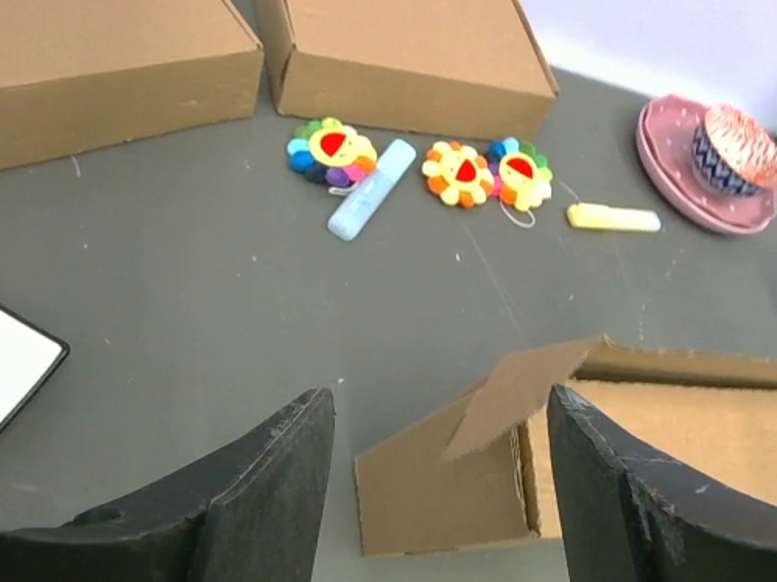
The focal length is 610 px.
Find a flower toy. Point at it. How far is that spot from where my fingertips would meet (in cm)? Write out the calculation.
Where the fingertips would meet: pixel (438, 403), depth ~ 14.9 cm
Flower toy: pixel (460, 176), depth ~ 53.4 cm
Ahead = object depth - fingertip depth = 53.4 - 14.9 = 38.5 cm
Right of the fingertips ~ 2.1 cm
Down from the fingertips ~ -14.9 cm
Distance = sqrt(ahead**2 + right**2 + down**2) = sqrt(38.5**2 + 2.1**2 + (-14.9)**2) = 41.3 cm
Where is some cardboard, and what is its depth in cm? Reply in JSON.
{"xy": [463, 480], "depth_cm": 25.8}
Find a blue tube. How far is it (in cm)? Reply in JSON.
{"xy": [355, 210], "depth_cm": 47.0}
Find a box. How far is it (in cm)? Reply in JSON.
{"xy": [72, 52], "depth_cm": 37.2}
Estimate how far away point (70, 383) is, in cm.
34.1
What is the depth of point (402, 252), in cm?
48.9
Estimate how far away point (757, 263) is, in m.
0.708
